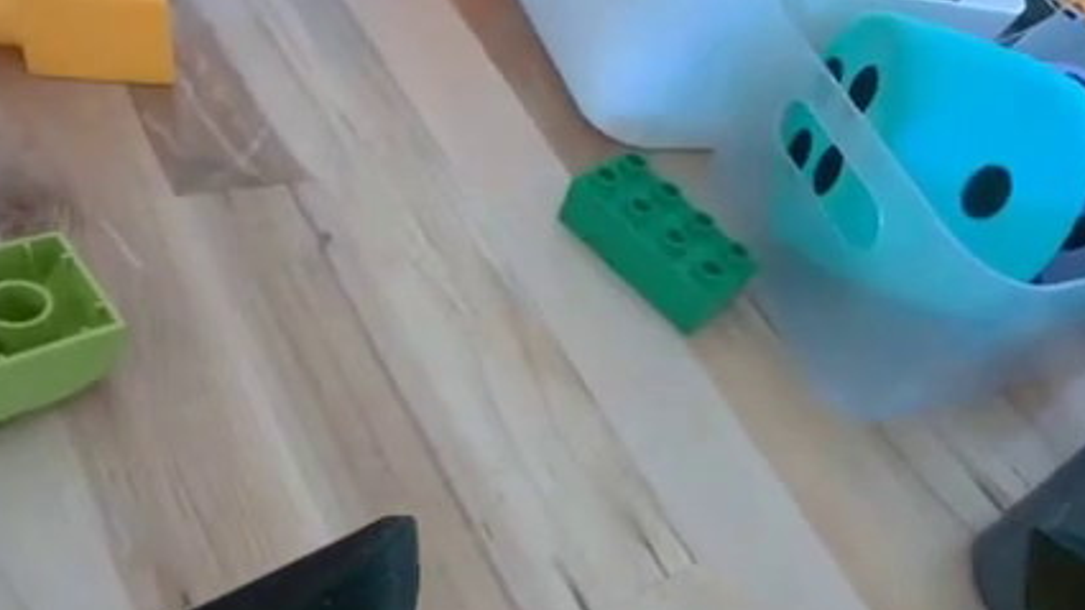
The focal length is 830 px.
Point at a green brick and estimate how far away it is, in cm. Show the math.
Position in the image: (654, 236)
Edges: (587, 174), (726, 302)
Apparent span = sqrt((726 - 587)**2 + (302 - 174)**2) = 189 px
Actual span ~ 6.4 cm
Depth = focal length * actual span / apparent span = 830 * 6.4 / 189 = 28.1 cm
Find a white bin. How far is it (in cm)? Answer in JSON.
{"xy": [920, 350], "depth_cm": 26.2}
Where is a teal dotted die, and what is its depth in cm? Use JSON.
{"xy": [984, 118], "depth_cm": 24.9}
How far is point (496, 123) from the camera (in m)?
0.312
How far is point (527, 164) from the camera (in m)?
0.305
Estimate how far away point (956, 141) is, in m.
0.250
